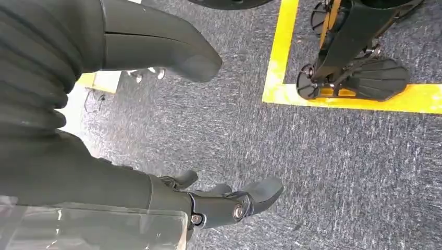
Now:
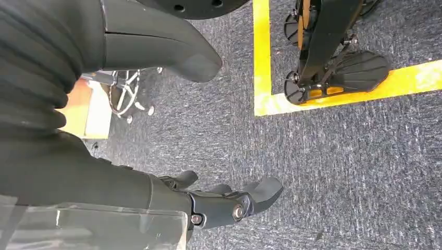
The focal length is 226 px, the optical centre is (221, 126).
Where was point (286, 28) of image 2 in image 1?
[314, 17]
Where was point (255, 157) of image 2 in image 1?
[253, 141]
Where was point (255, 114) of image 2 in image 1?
[263, 100]
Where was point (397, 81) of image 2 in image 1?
[413, 97]
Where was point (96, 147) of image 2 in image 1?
[102, 99]
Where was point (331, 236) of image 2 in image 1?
[308, 230]
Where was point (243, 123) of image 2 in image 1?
[249, 106]
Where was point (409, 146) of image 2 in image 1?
[405, 164]
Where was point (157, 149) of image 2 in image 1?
[161, 114]
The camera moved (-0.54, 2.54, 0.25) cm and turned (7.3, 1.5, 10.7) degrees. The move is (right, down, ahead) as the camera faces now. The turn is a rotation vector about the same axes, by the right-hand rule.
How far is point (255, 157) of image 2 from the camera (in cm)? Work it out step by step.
Match in image 1: (253, 141)
Lens distortion: small
Without the rotation = (253, 141) rotated by (-7.3, -1.5, -10.7) degrees = (252, 164)
Shift in y = 164 - 157 = 7 px, too small to triangulate
Depth ≈ 70.9 cm
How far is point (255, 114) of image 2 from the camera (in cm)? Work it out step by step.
Match in image 1: (263, 100)
Lens distortion: small
Without the rotation = (263, 100) rotated by (-7.3, -1.5, -10.7) degrees = (254, 122)
Shift in y = 122 - 114 = 8 px, too small to triangulate
Depth ≈ 73.1 cm
